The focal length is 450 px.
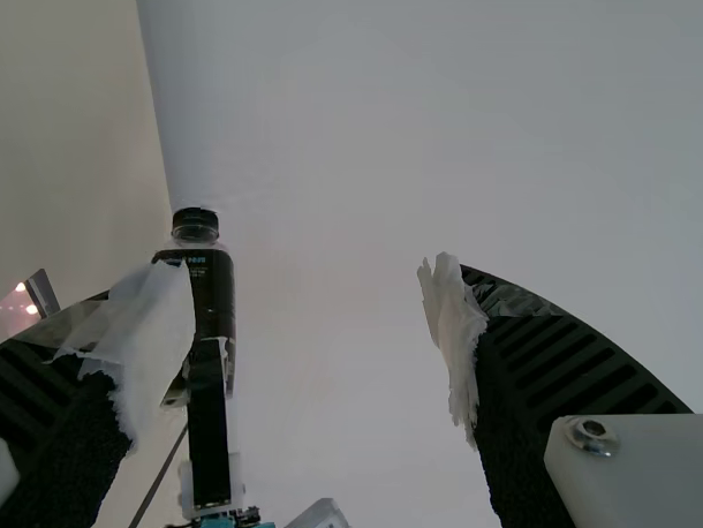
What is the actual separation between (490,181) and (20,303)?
0.47 metres

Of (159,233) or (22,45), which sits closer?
(22,45)

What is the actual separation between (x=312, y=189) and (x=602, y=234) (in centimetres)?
35.1

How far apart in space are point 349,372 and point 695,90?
55.8cm

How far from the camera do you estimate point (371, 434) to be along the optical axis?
0.78m

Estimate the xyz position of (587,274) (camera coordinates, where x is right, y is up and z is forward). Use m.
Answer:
(0.289, -0.013, 0.550)

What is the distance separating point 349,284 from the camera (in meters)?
0.65

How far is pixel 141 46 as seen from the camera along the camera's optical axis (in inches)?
17.77

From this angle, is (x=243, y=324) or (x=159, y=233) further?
(x=243, y=324)

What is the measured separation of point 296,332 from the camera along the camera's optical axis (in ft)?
2.31

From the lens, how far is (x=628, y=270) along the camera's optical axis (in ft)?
1.76

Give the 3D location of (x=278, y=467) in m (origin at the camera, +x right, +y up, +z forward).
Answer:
(-0.148, -0.409, 0.902)

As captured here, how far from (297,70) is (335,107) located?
0.188 feet

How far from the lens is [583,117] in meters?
0.46

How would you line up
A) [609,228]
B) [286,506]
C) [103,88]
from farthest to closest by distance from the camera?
[286,506], [609,228], [103,88]

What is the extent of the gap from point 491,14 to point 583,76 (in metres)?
0.11

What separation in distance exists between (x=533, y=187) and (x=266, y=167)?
0.32m

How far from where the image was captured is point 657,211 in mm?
499

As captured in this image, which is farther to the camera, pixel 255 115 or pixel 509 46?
pixel 255 115

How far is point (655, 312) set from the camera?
0.56 metres

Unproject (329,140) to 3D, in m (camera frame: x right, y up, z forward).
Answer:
(-0.027, 0.148, 0.536)

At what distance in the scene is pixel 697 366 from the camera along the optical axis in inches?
23.25

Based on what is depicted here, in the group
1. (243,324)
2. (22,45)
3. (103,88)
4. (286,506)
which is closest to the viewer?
(22,45)
